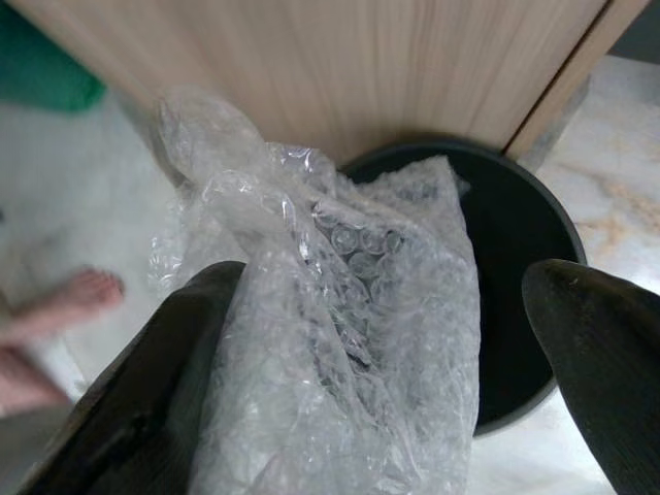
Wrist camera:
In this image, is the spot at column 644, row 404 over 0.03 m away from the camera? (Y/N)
Y

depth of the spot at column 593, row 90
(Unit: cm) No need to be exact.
The camera is 67 cm from the spot at column 593, row 90.

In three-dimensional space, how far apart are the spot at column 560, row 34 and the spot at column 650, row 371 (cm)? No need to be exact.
Around 24 cm.

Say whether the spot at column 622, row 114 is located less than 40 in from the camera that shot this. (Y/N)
Y

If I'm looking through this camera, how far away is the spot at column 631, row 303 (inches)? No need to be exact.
The depth is 3 in.

